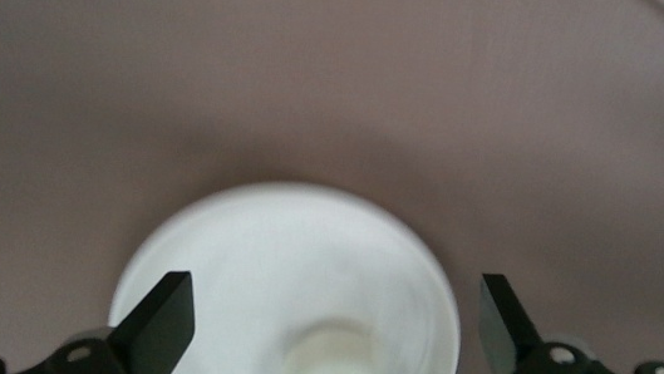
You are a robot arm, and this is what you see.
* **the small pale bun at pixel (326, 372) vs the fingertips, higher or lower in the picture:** lower
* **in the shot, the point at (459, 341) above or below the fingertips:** below
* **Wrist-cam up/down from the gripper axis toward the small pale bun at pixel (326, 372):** down
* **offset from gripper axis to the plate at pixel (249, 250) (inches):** left: 2.2 and down: 0.8
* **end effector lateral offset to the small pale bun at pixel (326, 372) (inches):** left: 0.5
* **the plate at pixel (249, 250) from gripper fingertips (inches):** 4.8
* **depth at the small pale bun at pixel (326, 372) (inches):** 11.1
